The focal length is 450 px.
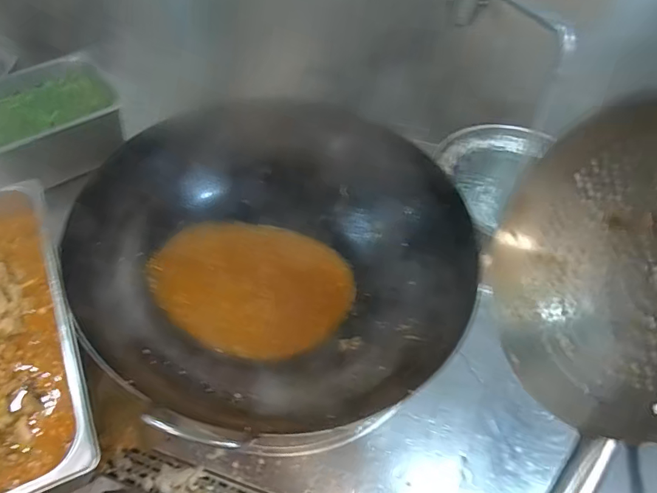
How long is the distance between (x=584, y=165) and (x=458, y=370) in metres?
0.431

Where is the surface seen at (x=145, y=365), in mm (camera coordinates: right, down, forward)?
(-241, 156, 555)

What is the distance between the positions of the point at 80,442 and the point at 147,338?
163 millimetres

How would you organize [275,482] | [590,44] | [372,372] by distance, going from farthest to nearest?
[590,44], [275,482], [372,372]

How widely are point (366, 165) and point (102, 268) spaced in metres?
0.476

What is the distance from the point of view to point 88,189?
618mm

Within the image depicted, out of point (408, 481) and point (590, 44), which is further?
point (590, 44)

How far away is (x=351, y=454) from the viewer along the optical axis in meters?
0.707

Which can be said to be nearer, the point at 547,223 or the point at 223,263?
the point at 547,223

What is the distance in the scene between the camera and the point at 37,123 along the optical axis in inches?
34.29

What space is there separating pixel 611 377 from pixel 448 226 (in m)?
0.316

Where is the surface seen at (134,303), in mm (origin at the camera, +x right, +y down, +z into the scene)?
(-294, 85, 636)

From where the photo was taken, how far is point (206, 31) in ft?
3.342

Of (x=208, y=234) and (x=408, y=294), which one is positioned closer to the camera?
(x=408, y=294)

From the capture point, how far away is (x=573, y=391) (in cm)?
44.9

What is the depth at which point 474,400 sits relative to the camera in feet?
2.567

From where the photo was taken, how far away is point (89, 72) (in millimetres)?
908

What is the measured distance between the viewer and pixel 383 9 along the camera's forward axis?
1071 millimetres

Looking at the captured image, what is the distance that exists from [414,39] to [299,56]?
0.269 m

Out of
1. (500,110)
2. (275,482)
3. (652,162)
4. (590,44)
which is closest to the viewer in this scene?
(652,162)

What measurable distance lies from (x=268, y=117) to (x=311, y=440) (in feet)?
1.817

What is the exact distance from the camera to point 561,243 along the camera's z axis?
521 millimetres

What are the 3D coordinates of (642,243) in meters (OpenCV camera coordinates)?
(0.285, -0.001, 0.466)
